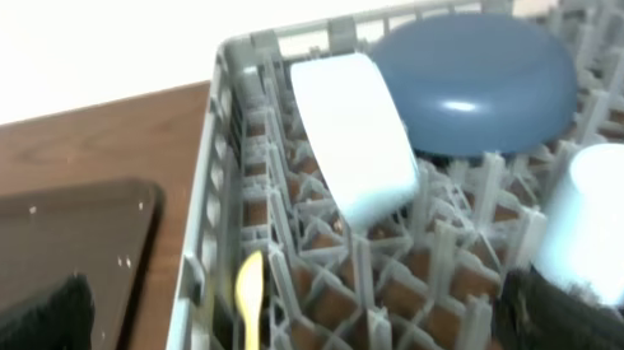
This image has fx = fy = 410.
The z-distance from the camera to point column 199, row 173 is 30.9 cm.
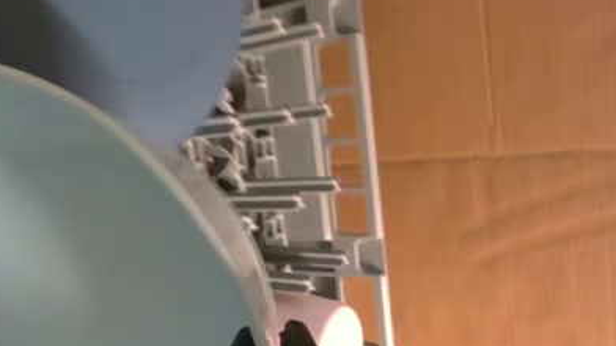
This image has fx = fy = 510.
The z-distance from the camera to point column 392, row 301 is 55.2 cm.
